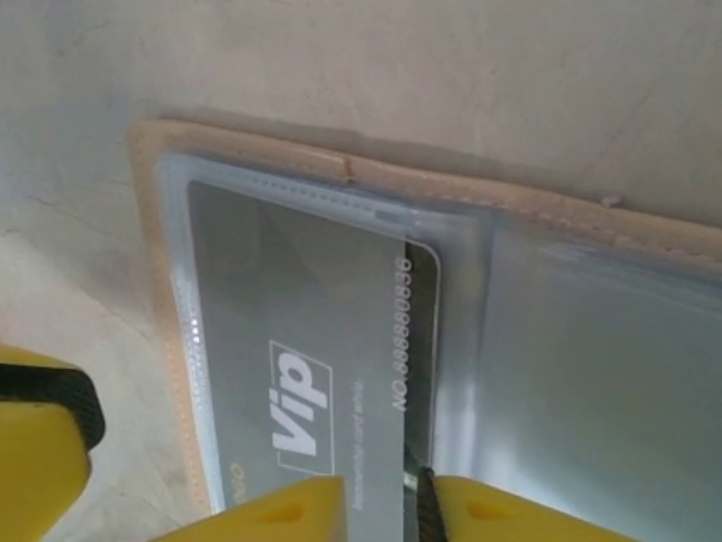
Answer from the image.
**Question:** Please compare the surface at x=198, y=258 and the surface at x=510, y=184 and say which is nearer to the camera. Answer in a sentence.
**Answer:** For the surface at x=198, y=258 versus the surface at x=510, y=184, closer to the camera is the surface at x=510, y=184.

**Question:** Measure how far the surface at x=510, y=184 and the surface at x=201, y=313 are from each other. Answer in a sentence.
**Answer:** The segment joining the surface at x=510, y=184 and the surface at x=201, y=313 has a length of 0.076 m.

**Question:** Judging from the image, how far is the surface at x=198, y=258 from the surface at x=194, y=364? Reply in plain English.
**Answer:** Straight-line distance, the surface at x=198, y=258 to the surface at x=194, y=364: 0.027 m.

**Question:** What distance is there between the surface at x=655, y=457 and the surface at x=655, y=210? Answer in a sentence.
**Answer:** The vector from the surface at x=655, y=457 to the surface at x=655, y=210 has a length of 0.036 m.

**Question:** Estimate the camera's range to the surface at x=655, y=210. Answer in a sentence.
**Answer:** In camera coordinates, the surface at x=655, y=210 has a depth of 0.083 m.

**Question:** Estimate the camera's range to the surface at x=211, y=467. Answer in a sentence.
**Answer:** In camera coordinates, the surface at x=211, y=467 has a depth of 0.162 m.

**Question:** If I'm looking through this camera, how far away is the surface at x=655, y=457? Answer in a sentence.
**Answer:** Looking through the camera, the surface at x=655, y=457 is about 0.094 m away.

